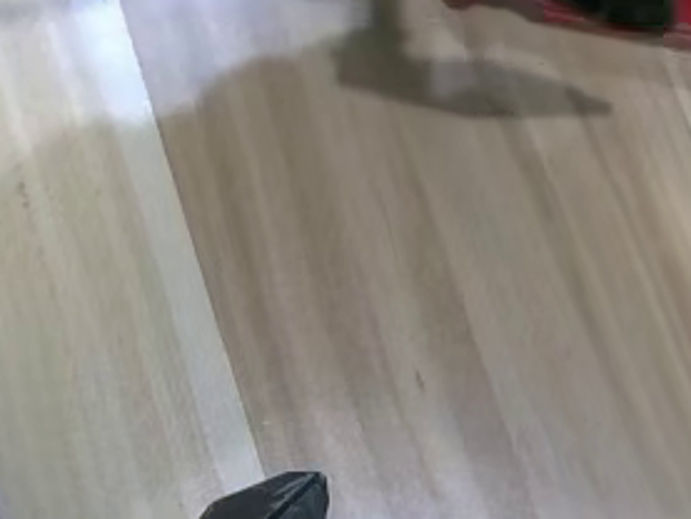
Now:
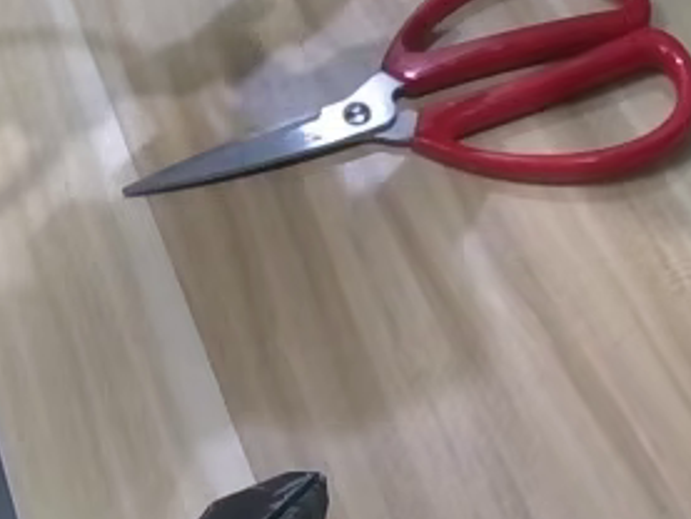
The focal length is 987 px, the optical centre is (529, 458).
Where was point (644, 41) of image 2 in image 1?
out of view
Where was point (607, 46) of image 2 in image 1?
out of view
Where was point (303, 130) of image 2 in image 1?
out of view
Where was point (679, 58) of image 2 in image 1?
out of view
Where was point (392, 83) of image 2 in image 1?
out of view
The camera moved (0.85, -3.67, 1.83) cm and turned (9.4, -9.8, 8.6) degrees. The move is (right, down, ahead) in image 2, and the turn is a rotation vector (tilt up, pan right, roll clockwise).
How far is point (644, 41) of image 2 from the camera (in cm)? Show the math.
Same point in image 1: out of view, so can't triangulate
Depth by eye ≈ 29.2 cm
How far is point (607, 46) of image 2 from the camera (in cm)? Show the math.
Same point in image 1: out of view, so can't triangulate
Depth by eye ≈ 29.3 cm
